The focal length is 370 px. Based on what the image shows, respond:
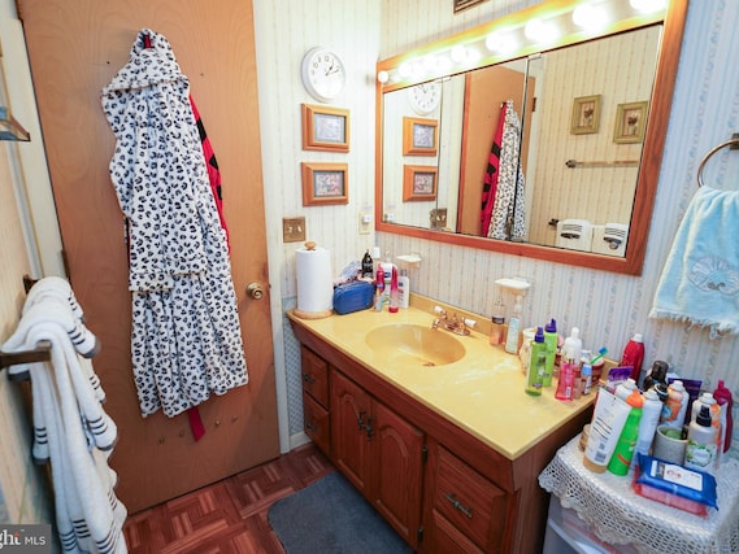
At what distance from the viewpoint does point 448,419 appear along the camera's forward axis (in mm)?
1119

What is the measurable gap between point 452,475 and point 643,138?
1.20m

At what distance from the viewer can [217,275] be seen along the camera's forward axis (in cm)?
159

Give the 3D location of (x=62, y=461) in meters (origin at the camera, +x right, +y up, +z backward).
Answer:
(-0.61, -0.36, -0.75)

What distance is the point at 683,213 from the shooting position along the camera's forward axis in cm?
106

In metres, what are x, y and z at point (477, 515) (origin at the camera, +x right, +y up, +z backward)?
(0.33, -0.73, -1.13)

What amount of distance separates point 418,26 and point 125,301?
5.91 ft

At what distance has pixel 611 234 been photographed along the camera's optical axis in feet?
4.01

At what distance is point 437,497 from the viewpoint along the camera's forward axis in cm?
127

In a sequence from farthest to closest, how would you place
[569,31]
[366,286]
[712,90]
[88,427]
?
[366,286]
[569,31]
[712,90]
[88,427]

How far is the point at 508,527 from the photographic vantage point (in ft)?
3.45

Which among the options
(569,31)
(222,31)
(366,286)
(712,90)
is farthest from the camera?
(366,286)

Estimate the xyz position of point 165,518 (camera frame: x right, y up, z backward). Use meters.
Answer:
(-0.93, -1.11, -1.72)

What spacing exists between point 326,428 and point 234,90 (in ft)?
5.36

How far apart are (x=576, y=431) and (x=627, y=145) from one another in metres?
0.91

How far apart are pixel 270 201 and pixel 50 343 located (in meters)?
1.22

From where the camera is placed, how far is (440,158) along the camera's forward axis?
1.84 m

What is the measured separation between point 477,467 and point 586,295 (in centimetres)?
71

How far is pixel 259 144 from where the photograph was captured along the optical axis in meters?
1.70

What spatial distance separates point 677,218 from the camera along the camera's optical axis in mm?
1076

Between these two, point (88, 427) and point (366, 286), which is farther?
point (366, 286)

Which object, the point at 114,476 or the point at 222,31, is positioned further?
the point at 222,31
